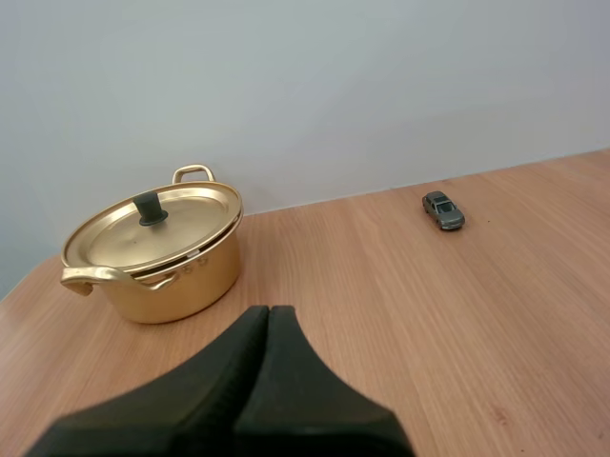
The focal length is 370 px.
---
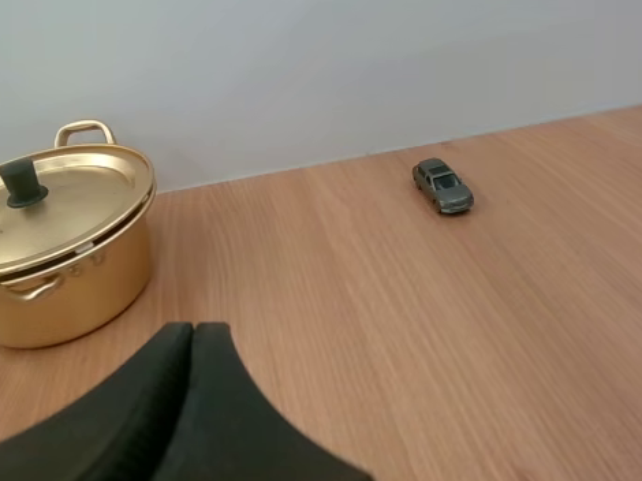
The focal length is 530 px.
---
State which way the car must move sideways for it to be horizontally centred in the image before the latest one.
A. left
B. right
A
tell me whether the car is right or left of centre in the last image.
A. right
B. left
A
